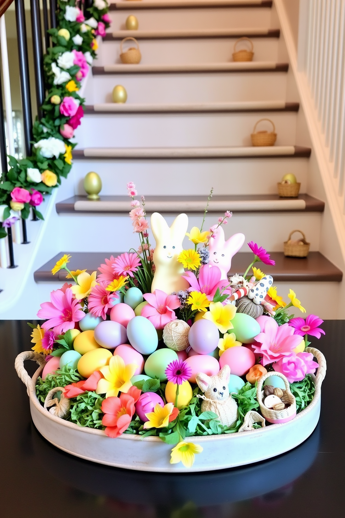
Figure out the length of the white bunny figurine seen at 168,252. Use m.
0.13 m.
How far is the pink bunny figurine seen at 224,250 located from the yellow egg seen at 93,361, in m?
0.29 m.
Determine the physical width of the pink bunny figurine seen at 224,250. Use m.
0.05 m.
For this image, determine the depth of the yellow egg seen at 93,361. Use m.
1.10 m.
